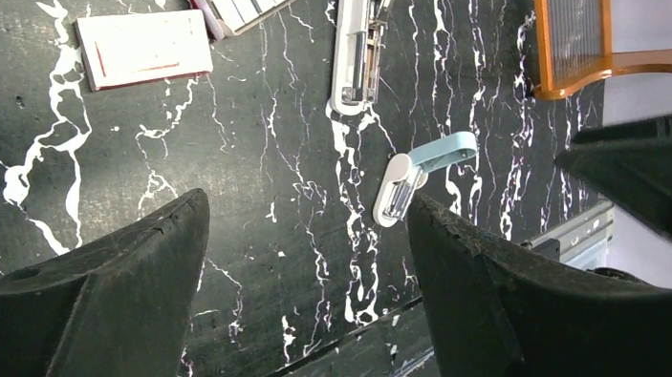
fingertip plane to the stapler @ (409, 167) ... 14.0 centimetres
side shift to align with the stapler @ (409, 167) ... 8.6 centimetres to the right
